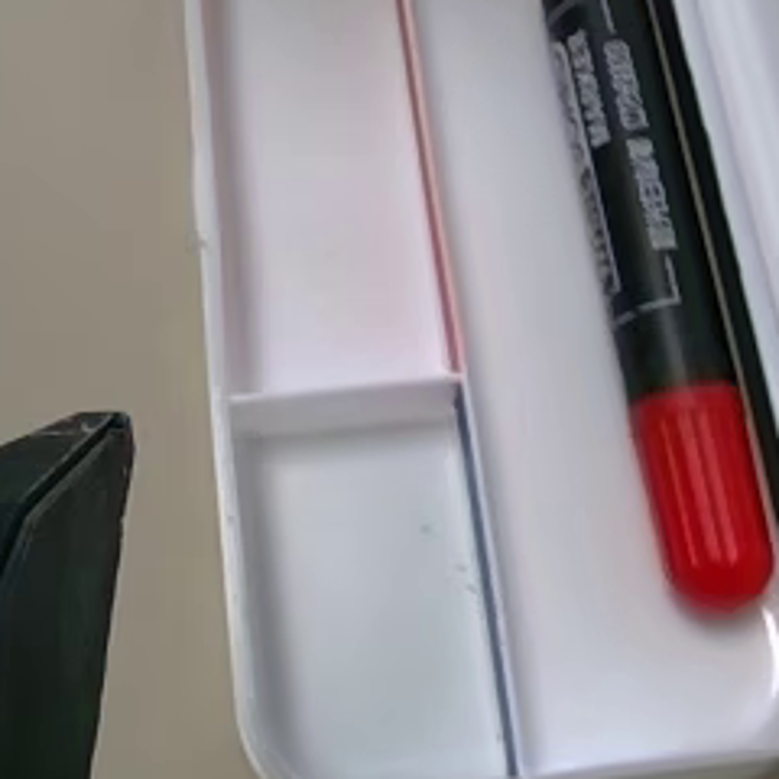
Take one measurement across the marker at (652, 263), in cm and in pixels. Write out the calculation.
Real size ~ 1.8 cm
Edges: (598, 276), (705, 251)
Size in pixels = sqrt((705 - 598)**2 + (276 - 251)**2) = 110 px
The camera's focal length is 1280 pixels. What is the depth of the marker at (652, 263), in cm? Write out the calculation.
Distance = focal length * real size / size in pixels = 1280 * 1.8 / 110 = 20.9 cm
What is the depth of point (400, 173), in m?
0.222
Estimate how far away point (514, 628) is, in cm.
19.3
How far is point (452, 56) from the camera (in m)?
0.230
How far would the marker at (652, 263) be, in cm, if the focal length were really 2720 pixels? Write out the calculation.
Distance = focal length * real size / size in pixels = 2720 * 1.8 / 110 = 44.5 cm
